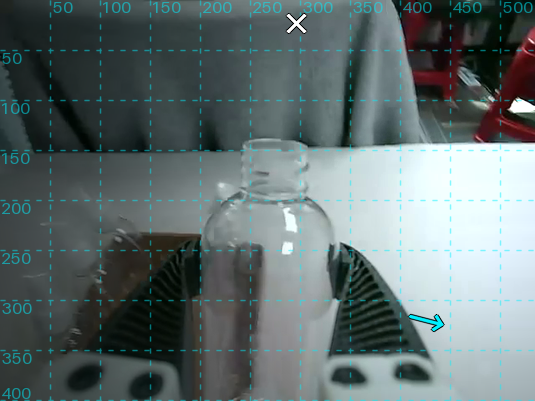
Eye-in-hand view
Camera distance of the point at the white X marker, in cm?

41.4 centimeters

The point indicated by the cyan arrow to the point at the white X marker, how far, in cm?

34.4 centimeters

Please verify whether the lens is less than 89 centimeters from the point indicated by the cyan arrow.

Yes

